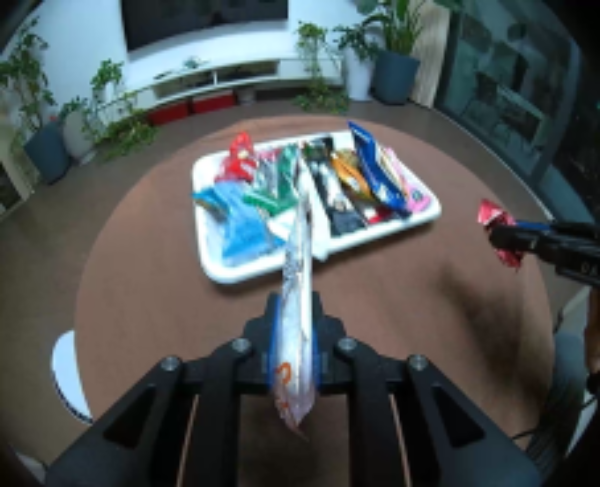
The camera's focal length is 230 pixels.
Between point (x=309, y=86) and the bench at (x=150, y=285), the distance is 2104 mm.
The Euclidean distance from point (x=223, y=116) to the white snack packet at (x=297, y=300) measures 1942 mm.
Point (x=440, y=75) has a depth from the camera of 1900 mm.
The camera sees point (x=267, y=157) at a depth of 253 mm.
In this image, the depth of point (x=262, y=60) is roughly 1426 mm.
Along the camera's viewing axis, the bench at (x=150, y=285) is 205 mm out.
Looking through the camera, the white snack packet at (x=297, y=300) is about 99 mm away.
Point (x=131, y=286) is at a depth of 202 mm.
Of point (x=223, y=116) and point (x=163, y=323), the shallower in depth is point (x=163, y=323).
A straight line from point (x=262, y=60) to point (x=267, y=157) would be 1813 mm long.
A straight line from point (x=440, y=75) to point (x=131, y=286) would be 3408 mm long.
